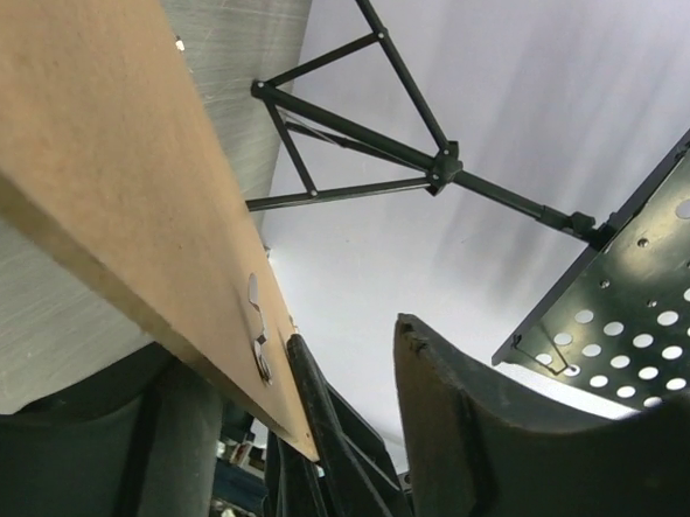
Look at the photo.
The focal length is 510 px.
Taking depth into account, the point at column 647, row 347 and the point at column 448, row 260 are 29.3 centimetres apart.
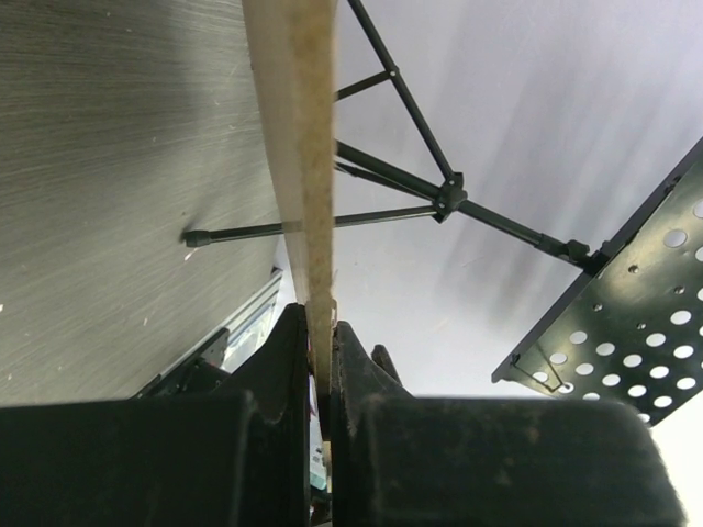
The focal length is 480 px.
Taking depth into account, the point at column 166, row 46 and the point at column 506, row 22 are 49.8 centimetres apart.
